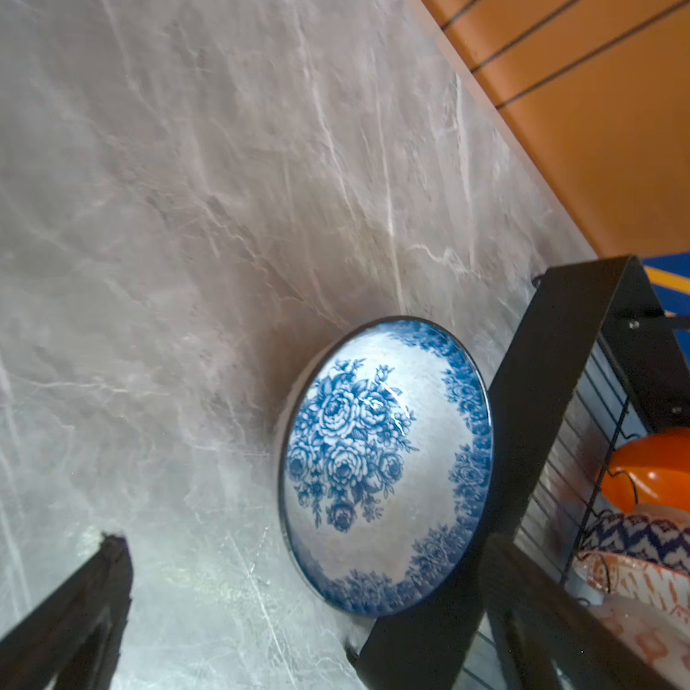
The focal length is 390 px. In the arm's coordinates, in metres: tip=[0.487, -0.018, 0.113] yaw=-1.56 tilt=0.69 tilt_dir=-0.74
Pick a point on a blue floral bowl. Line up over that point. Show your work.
Blue floral bowl: pixel (380, 466)
Going straight down, the gripper lands at: (200, 460)
Offset right in the image ≈ 0.096 m
Offset up in the image ≈ -0.013 m
Image right, in the arm's axes = (cos(yaw), sin(yaw)) = (cos(-1.56), sin(-1.56)) = (0.011, -1.000)
Image up, in the arm's axes = (-sin(yaw), cos(yaw)) = (1.000, 0.011)
Move = offset right * image right + offset up * image up = 0.096 * (0.011, -1.000) + (-0.013) * (1.000, 0.011) = (-0.012, -0.096) m
New position = tip + move = (0.487, -0.018) + (-0.012, -0.096) = (0.475, -0.114) m
Length of the move = sqrt((-0.012)^2 + (-0.096)^2) = 0.097 m
Lined up already (within 0.02 m)? 0.097 >= 0.02, so no
